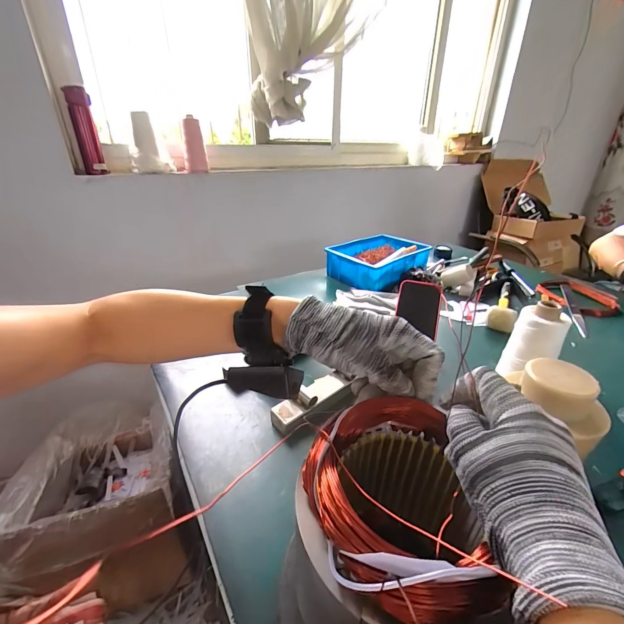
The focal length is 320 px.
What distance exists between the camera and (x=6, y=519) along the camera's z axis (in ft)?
2.12

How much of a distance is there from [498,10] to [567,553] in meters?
2.46

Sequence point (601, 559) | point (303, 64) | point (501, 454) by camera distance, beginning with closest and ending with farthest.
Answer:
point (601, 559) → point (501, 454) → point (303, 64)

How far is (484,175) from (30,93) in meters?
1.89

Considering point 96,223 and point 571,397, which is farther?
point 96,223

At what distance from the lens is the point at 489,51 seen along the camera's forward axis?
1.74 meters

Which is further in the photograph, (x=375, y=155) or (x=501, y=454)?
(x=375, y=155)

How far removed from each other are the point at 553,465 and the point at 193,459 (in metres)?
0.39

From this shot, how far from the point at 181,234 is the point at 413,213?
3.809 feet

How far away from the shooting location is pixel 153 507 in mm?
688

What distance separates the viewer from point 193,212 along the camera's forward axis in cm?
120.0

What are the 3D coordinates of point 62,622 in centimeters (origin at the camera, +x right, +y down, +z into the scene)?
(-33.9, 42.2, 43.5)

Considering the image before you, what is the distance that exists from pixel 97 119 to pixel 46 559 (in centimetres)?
107.2

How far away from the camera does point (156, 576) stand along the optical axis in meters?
0.87

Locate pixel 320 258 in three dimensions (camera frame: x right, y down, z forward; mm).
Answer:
(41, -246, 1471)

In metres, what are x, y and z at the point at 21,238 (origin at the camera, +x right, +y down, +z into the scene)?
(-1.231, -0.312, 1.358)

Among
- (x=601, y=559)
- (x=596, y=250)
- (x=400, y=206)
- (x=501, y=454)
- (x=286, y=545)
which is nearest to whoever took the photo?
(x=601, y=559)

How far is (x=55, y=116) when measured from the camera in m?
0.83

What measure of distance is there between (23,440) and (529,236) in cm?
227.8

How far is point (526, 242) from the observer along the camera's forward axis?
160.9 cm

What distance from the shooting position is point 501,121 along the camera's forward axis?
1.84 m

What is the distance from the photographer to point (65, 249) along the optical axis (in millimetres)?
1422

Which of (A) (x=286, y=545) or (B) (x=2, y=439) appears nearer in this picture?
(A) (x=286, y=545)
